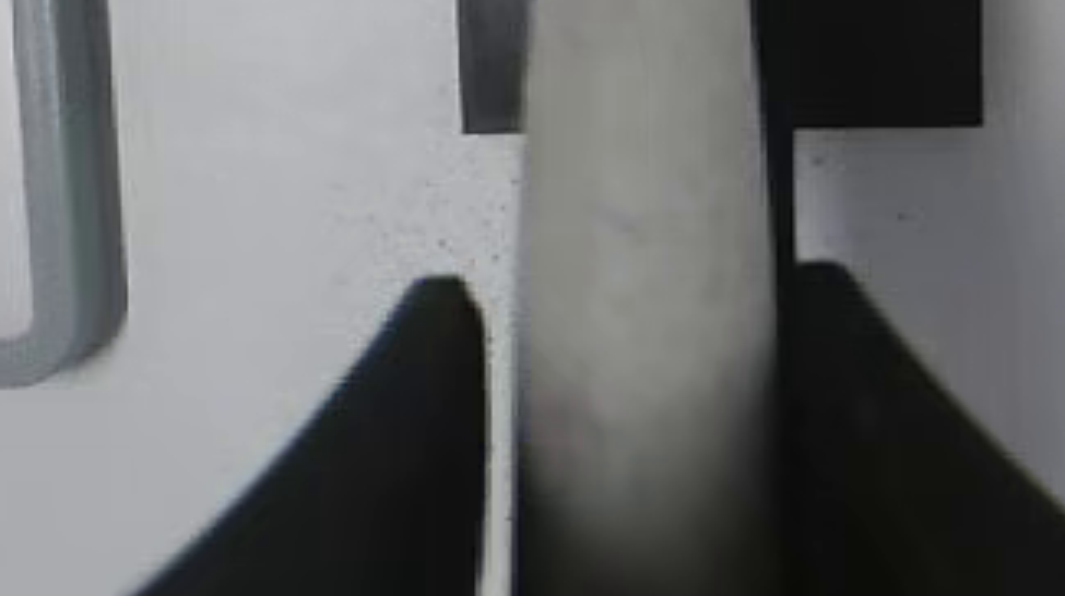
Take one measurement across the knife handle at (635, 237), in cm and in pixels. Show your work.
Physical size ≈ 1.6 cm
Opposite edges: (519, 237), (771, 237)
Size in pixels = 771 - 519 = 252 px
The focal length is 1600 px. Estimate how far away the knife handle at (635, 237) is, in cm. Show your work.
Depth = focal length × physical size / size in pixels = 1600 × 1.6 / 252 = 10.2 cm
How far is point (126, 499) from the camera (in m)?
0.258
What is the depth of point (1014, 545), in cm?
8.1
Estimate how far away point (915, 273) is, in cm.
24.5
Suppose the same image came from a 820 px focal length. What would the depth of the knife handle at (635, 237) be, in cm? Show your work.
Depth = focal length × physical size / size in pixels = 820 × 1.6 / 252 = 5.2 cm
